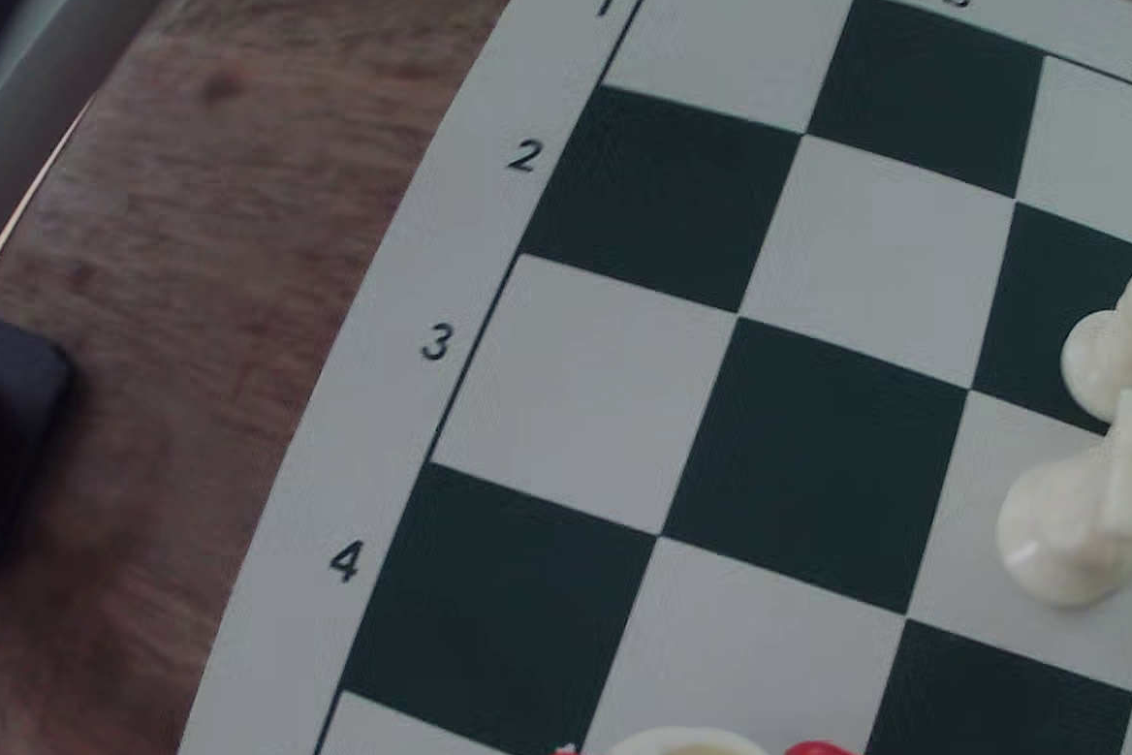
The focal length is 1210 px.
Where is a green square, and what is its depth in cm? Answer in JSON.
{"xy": [814, 471], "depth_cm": 17.7}
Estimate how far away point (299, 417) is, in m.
0.185
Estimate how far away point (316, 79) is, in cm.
20.3
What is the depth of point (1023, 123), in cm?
19.2
